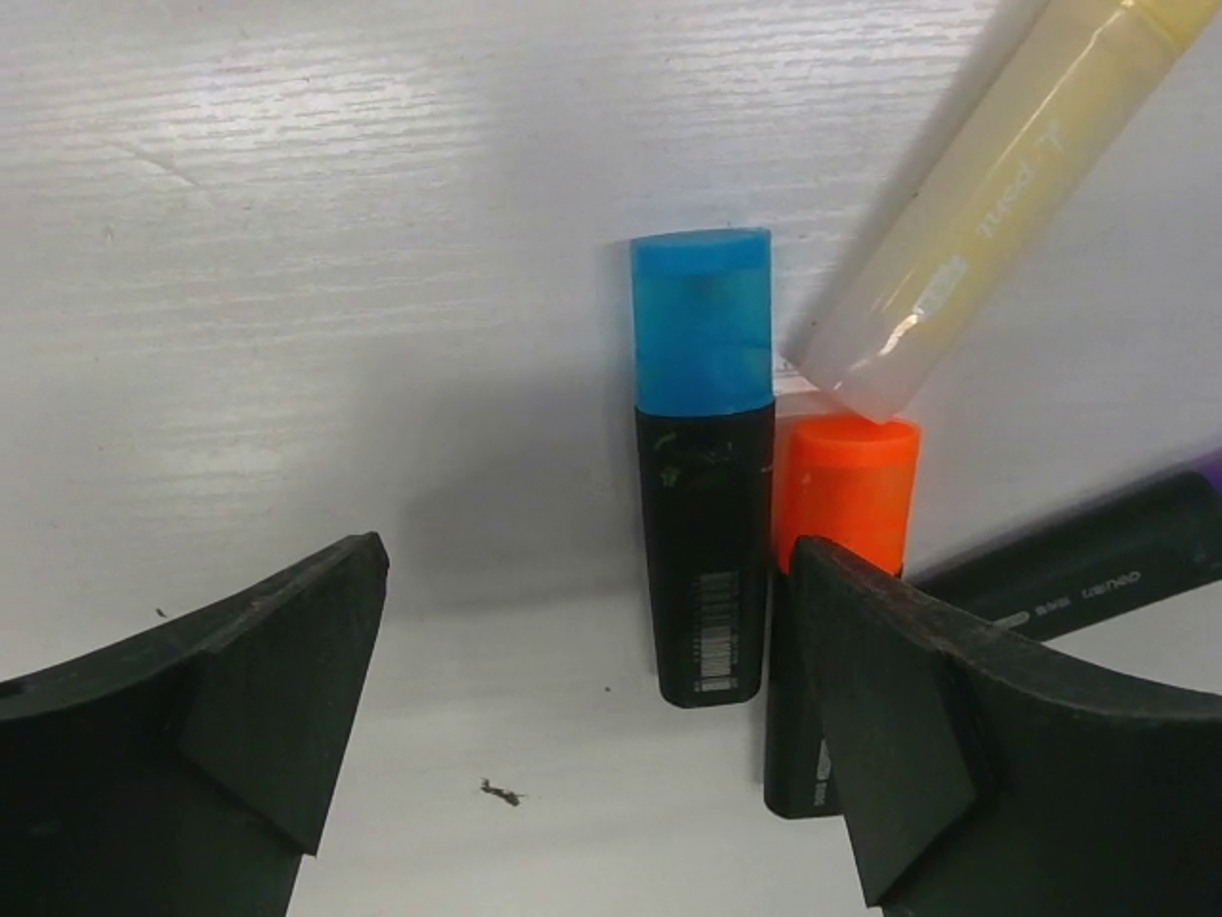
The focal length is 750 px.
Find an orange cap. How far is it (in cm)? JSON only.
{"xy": [850, 472], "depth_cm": 14.9}
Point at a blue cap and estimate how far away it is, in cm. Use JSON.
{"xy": [701, 285], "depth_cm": 13.2}
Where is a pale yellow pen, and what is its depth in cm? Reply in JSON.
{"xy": [1093, 58], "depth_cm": 12.1}
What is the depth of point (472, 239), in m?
0.139
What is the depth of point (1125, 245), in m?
0.148
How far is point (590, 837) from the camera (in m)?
0.200
